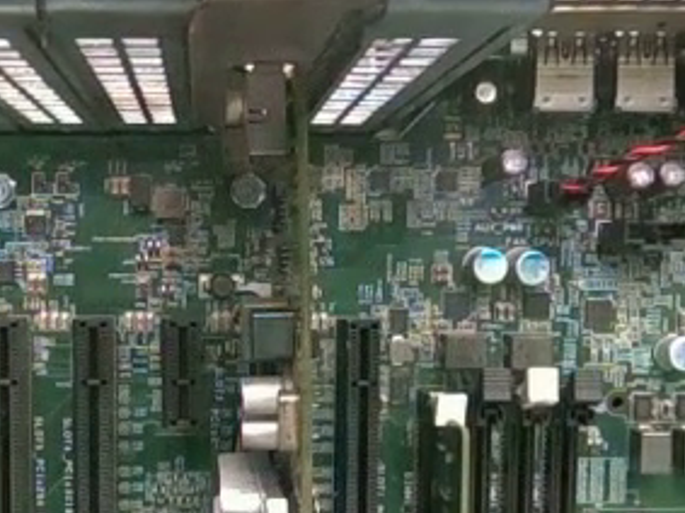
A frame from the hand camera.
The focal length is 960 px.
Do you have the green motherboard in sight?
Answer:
Yes.
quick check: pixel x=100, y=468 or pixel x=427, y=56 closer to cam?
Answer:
Pixel x=427, y=56.
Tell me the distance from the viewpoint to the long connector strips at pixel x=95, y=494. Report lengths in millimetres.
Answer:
217 mm.
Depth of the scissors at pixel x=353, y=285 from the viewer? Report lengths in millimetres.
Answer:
No scissors in view.
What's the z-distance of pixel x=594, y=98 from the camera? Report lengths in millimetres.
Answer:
223 mm.
